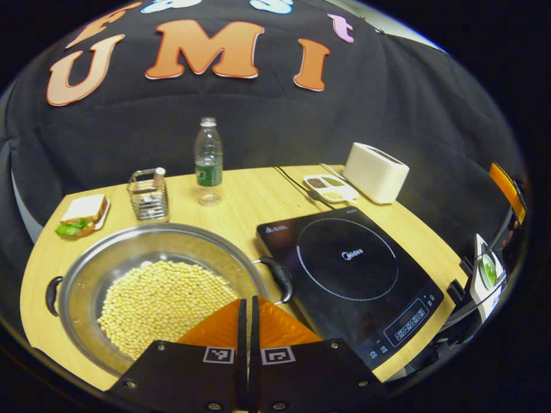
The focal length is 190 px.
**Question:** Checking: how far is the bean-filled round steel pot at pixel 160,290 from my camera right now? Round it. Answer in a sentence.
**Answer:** The bean-filled round steel pot at pixel 160,290 sits 8 in from the camera.

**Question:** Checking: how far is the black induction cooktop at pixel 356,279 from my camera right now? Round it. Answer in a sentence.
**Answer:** The black induction cooktop at pixel 356,279 sits 9 in from the camera.

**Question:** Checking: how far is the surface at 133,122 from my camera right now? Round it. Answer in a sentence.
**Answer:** The surface at 133,122 sits 16 in from the camera.

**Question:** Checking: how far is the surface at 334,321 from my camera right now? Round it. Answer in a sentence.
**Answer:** The surface at 334,321 sits 7 in from the camera.

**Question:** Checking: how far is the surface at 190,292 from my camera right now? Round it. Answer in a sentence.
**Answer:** The surface at 190,292 sits 8 in from the camera.

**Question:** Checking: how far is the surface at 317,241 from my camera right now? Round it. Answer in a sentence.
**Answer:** The surface at 317,241 sits 11 in from the camera.

